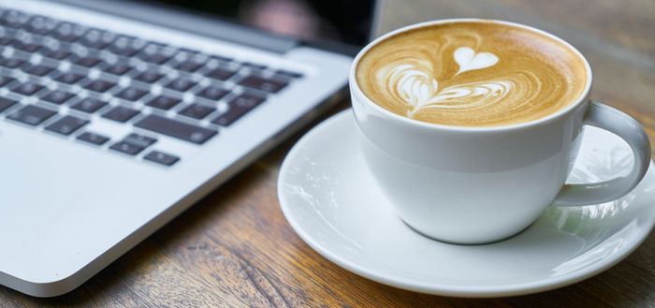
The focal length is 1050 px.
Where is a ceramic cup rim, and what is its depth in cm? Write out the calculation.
Location: (469, 128)
Edge pixels: (349, 76), (590, 85)
Span in the image = √((590 − 349)² + (85 − 76)²) = 241 px
True span ≈ 8.9 cm
Distance from the camera = focal length × true span / span in the image = 1050 × 8.9 / 241 = 38.8 cm
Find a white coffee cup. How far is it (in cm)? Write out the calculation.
Location: (487, 165)
Edge pixels: (367, 162), (647, 165)
Span in the image = √((647 − 367)² + (165 − 162)²) = 280 px
True span ≈ 10.7 cm
Distance from the camera = focal length × true span / span in the image = 1050 × 10.7 / 280 = 40.1 cm
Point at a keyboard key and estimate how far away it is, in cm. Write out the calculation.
Location: (176, 129)
Edge pixels: (137, 122), (213, 136)
Span in the image = √((213 − 137)² + (136 − 122)²) = 77 px
True span ≈ 3.7 cm
Distance from the camera = focal length × true span / span in the image = 1050 × 3.7 / 77 = 50.5 cm
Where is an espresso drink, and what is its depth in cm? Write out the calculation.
Location: (472, 75)
Edge pixels: (356, 71), (588, 77)
Span in the image = √((588 − 356)² + (77 − 71)²) = 232 px
True span ≈ 9.4 cm
Distance from the camera = focal length × true span / span in the image = 1050 × 9.4 / 232 = 42.5 cm
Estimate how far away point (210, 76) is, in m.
0.559
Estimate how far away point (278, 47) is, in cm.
59.1
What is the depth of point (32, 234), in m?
0.421
